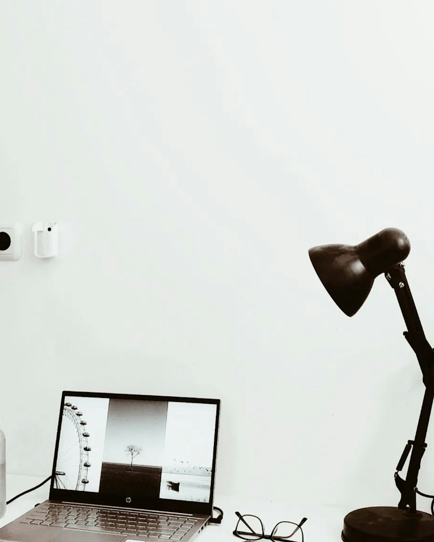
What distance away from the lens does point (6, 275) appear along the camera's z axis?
1366 millimetres

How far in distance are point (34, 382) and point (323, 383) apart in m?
0.62

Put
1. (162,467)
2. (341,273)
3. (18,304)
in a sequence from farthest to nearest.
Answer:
(18,304) > (162,467) > (341,273)

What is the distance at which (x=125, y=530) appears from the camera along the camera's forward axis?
103 cm

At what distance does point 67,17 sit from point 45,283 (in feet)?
1.84

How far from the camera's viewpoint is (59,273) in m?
1.34

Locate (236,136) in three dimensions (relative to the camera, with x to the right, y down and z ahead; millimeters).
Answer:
(37, -264, 1239)

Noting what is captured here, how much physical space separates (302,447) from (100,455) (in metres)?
0.39

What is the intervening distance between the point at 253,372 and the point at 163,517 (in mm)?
318

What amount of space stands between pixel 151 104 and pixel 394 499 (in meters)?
0.90

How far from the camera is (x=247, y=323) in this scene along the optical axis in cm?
124

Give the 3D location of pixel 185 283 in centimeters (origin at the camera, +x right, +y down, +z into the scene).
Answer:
(-6, 3, 127)

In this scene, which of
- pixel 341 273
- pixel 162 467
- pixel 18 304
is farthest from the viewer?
pixel 18 304

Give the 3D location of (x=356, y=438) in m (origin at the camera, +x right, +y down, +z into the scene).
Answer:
(0.26, 0.32, 1.19)

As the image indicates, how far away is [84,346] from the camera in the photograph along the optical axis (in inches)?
52.1

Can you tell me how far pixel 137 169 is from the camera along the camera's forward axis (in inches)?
50.8

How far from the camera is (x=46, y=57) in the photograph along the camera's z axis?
133 cm

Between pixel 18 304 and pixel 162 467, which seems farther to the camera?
pixel 18 304

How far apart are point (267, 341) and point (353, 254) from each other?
0.35 meters

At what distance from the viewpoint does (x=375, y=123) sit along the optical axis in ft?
3.87

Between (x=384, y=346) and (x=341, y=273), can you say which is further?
(x=384, y=346)

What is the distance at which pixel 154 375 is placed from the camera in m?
1.29
